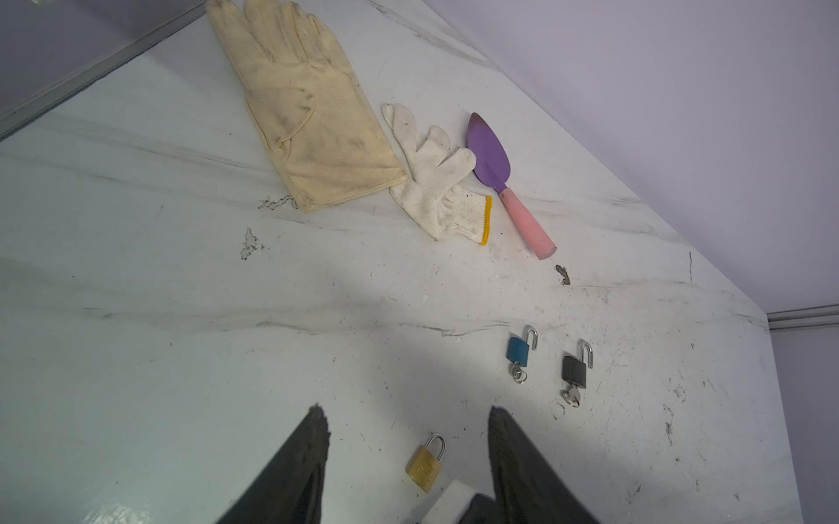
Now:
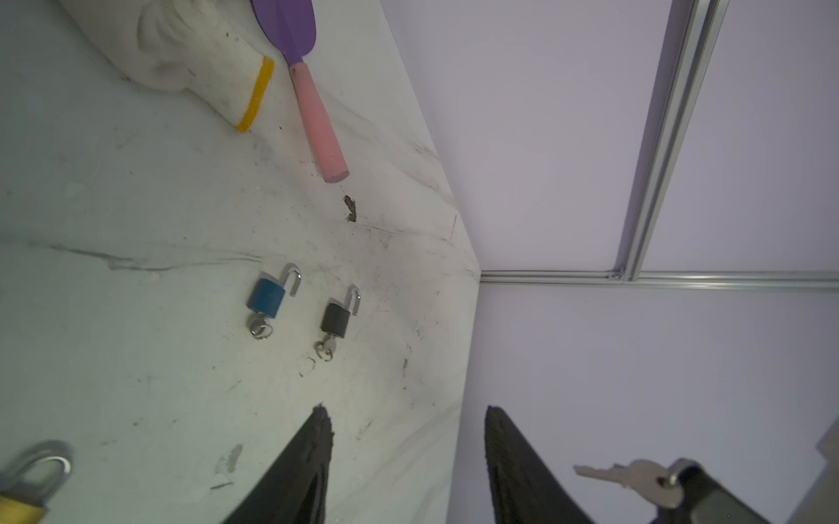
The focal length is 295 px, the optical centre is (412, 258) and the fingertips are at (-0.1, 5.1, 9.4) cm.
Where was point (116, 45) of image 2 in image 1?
[431, 227]
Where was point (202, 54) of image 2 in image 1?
[459, 212]
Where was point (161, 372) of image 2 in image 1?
[470, 398]
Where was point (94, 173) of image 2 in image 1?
[430, 288]
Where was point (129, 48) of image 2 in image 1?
[436, 226]
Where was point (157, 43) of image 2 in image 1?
[444, 218]
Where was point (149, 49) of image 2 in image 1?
[442, 223]
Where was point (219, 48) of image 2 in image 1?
[465, 204]
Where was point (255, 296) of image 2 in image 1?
[510, 350]
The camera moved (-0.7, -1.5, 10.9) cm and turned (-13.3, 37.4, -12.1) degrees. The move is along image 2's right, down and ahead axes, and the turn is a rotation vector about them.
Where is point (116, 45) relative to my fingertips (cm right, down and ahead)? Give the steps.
Match in image 1: (431, 227)
Lens distortion: small
Corrected for the turn = (431, 227) rotated by (13.3, -37.4, 12.1) degrees = (228, 120)
Parallax in x = 228 - 116 = 112 px
Pixels from centre = 228 - 412 = -184 px
Depth = (focal length * move right - pixels from centre * move ahead) / parallax = (295 * (-0.7) - (-184) * 10.9) / 112 = (-206.5 - (-2005.6)) / 112 = 1799.1 / 112 = 16.1 cm
Right of the camera: about -16.2 cm
Down from the camera: about -10.9 cm
Offset = (right, down, depth) - fingertips = (-16.2, -10.9, 16.1) - (-0.1, 5.1, 9.4) = (-16.1, -16.0, 6.7) cm
Between the fingers? no
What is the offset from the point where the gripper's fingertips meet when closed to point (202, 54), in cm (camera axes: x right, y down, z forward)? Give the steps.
Match in image 1: (459, 212)
Lens distortion: small
Corrected for the turn = (459, 212) rotated by (13.3, -37.4, 12.1) degrees = (270, 116)
Parallax in x = 270 - 202 = 68 px
Pixels from centre = 270 - 412 = -142 px
Depth = (focal length * move right - pixels from centre * move ahead) / parallax = (295 * (-0.7) - (-142) * 10.9) / 68 = (-206.5 - (-1547.8)) / 68 = 1341.3 / 68 = 19.7 cm
Right of the camera: about -14.0 cm
Down from the camera: about -12.7 cm
Offset = (right, down, depth) - fingertips = (-14.0, -12.7, 19.7) - (-0.1, 5.1, 9.4) = (-13.9, -17.8, 10.3) cm
Between the fingers? no
